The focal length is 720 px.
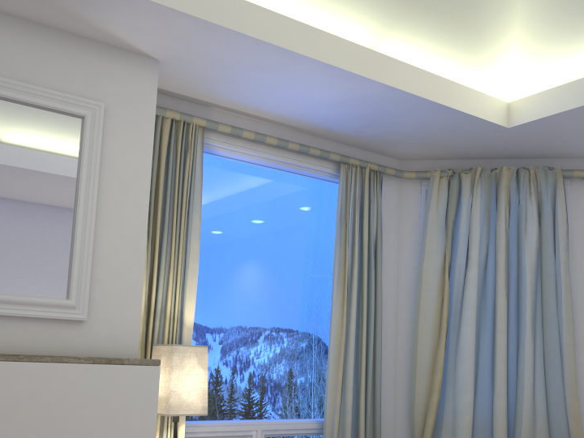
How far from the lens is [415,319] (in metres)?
4.45

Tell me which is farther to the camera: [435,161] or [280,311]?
[435,161]

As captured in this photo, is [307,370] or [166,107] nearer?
[166,107]

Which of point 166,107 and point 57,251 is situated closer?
point 57,251

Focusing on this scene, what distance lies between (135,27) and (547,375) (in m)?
2.98

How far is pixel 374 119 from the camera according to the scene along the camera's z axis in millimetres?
4026

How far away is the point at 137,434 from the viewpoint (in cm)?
298

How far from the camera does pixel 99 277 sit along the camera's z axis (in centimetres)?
310

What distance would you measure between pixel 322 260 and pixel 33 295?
6.19 ft

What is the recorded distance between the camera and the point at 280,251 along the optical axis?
165 inches

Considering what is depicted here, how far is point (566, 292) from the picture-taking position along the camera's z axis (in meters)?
4.29

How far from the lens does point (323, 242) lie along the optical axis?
4.39m

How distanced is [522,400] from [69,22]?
316 cm

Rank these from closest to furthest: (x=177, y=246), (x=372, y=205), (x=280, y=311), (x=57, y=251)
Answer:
(x=57, y=251), (x=177, y=246), (x=280, y=311), (x=372, y=205)

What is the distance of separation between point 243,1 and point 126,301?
1.37 metres

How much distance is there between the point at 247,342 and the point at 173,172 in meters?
1.02

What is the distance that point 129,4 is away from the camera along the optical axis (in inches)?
114

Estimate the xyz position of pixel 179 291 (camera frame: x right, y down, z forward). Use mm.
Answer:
(-565, 368, 3647)

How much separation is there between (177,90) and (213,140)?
13.4 inches

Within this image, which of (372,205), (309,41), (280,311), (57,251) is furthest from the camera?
(372,205)

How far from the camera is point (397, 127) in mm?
4138

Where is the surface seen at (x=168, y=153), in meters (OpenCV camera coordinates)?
(-0.63, -0.33, 3.75)

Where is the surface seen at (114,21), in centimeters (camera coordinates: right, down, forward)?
(-72, -81, 306)
